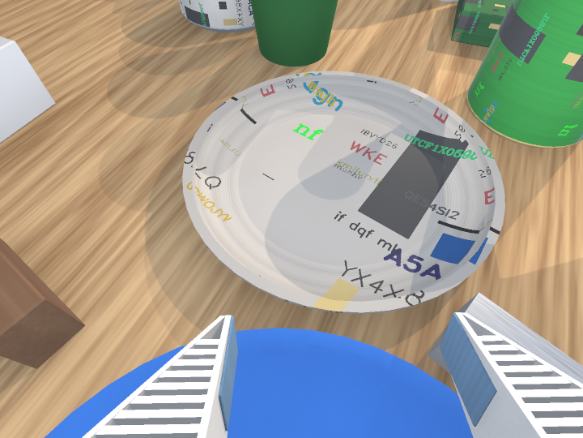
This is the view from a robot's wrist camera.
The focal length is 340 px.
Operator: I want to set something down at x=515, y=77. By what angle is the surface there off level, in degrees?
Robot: ~90 degrees.
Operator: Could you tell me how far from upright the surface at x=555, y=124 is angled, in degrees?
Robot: ~0 degrees.
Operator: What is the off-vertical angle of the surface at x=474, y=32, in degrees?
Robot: ~0 degrees.
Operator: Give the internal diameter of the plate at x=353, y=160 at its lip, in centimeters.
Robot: ~15 centimeters.
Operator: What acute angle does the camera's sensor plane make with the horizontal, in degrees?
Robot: ~35 degrees.
